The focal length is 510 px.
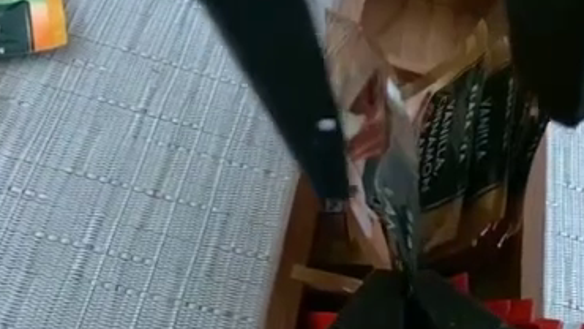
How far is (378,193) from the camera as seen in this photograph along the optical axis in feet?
0.34

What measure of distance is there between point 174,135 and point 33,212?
54mm

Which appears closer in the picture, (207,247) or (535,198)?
(535,198)

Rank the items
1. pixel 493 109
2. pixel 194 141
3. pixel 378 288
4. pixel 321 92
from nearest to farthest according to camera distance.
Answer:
pixel 321 92, pixel 378 288, pixel 493 109, pixel 194 141

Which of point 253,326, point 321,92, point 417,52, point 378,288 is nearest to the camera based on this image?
point 321,92

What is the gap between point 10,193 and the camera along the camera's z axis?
0.18m

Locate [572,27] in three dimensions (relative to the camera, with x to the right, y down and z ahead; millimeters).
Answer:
(42, -21, 74)

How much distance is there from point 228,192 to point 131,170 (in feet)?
0.11

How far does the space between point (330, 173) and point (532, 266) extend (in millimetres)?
95

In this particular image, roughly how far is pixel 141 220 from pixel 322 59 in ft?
0.45

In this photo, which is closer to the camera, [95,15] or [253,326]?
[253,326]

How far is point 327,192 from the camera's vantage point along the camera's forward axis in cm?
7.1

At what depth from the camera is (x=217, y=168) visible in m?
0.20

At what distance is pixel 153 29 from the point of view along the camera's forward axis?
8.63 inches

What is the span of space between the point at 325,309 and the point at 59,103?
12.9 centimetres

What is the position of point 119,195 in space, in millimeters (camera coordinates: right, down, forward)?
(-60, 11, 187)

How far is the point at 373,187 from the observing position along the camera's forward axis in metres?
0.10

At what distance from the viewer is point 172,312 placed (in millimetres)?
173

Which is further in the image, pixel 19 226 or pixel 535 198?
pixel 19 226

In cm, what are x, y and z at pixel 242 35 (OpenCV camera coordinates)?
(-0.5, -1.4, 5.9)

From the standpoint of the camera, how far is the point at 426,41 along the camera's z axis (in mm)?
237

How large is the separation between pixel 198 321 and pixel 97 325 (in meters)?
0.03

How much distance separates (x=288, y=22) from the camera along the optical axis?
0.06 m
